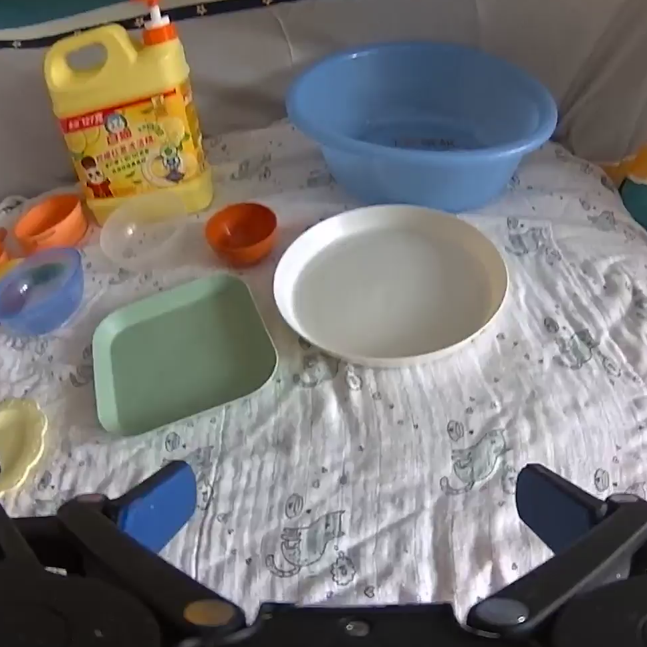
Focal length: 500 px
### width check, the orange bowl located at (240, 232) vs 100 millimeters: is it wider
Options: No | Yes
No

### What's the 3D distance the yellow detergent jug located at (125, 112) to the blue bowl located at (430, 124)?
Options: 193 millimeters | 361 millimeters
361 millimeters

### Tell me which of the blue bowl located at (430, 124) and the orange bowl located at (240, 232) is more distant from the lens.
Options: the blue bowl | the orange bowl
the blue bowl

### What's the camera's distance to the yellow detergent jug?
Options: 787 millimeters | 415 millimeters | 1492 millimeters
415 millimeters

